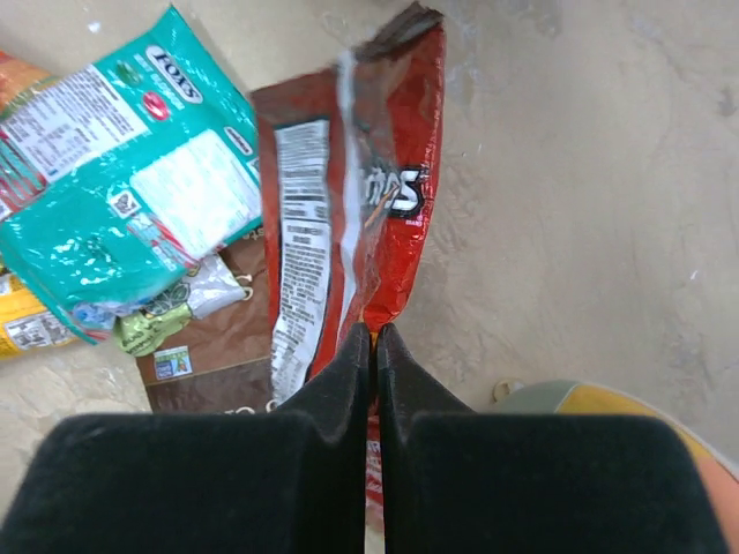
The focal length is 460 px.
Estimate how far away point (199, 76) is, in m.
0.28
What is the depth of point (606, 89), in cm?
33.6
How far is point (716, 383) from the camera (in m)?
0.38
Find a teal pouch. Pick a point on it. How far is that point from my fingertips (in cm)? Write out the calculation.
Where the fingertips would meet: at (373, 331), depth ≈ 15.0 cm
Teal pouch: at (136, 147), depth ≈ 25.8 cm
Forward = object depth - fingertip depth = 25.8 - 15.0 = 10.8 cm
Right of the fingertips ≈ -13.7 cm
Down from the fingertips ≈ -9.4 cm
Distance = sqrt(forward^2 + right^2 + down^2) = sqrt(10.8^2 + (-13.7)^2 + (-9.4)^2) = 19.8 cm
